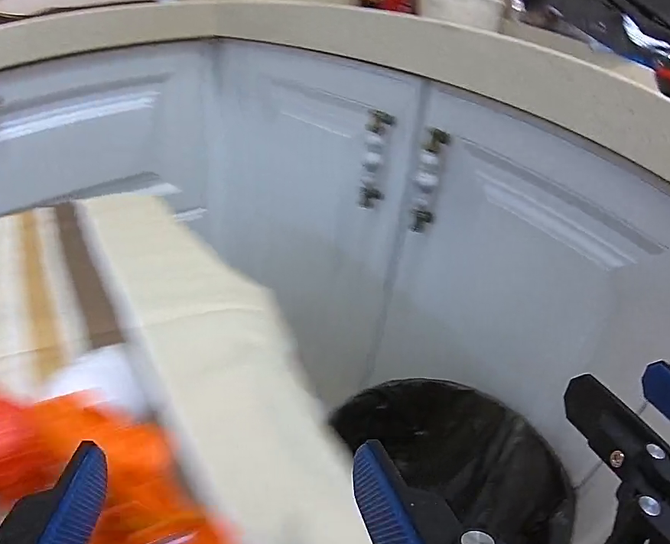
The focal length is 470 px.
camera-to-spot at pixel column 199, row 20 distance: 633 mm
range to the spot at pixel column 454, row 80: 414 mm
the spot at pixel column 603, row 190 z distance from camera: 362 mm
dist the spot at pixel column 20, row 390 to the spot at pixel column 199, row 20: 628 mm
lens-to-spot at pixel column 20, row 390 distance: 197 mm
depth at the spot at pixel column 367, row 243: 608 mm
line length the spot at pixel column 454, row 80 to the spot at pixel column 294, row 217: 354 mm
